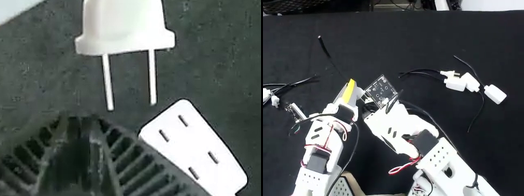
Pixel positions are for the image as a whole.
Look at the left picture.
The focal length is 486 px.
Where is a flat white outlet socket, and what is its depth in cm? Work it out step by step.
Position in the image: (198, 157)
Opposite edges: (158, 114), (243, 188)
Size in the image = √((243 − 158)² + (188 − 114)²) = 113 px
True size ≈ 5.0 cm
Distance = focal length × true size ÷ size in the image = 486 × 5.0 ÷ 113 = 21.5 cm
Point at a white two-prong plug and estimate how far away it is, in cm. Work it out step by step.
Position in the image: (124, 10)
Opposite edges: (80, 53), (164, 17)
Size in the image = √((164 − 80)² + (53 − 17)²) = 91 px
True size ≈ 2.3 cm
Distance = focal length × true size ÷ size in the image = 486 × 2.3 ÷ 91 = 12.3 cm
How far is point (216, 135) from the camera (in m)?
0.247
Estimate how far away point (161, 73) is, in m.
0.262
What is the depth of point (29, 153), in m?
0.108
